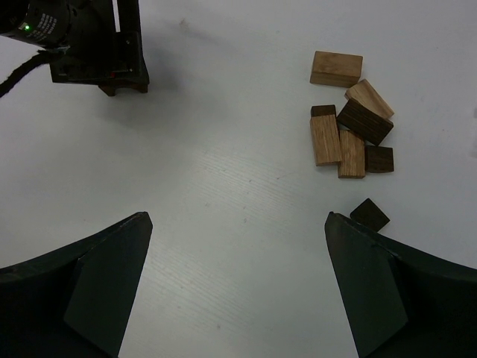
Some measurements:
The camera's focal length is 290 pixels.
Q1. In top-left-origin pixel coordinates, would checking whether the y of the dark block near (367, 214) exceeds the y of the brown wooden block near (355, 115) return true? Answer in JSON.
A1. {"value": "yes"}

Q2. To drop the brown wooden block near (355, 115) out of the shot soonest, which way should the camera pan, left or right? Answer in JSON.
A2. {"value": "left"}

Q3. Does a band rising from the image's bottom edge touch the brown wooden block near (355, 115) before it touches the dark block near (367, 214)? Answer in JSON.
A3. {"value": "no"}

Q4. If you push the dark block near (367, 214) sideways from its right side, as seen from the camera, does it move away from the gripper or toward the gripper? Answer in JSON.
A4. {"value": "toward the gripper"}

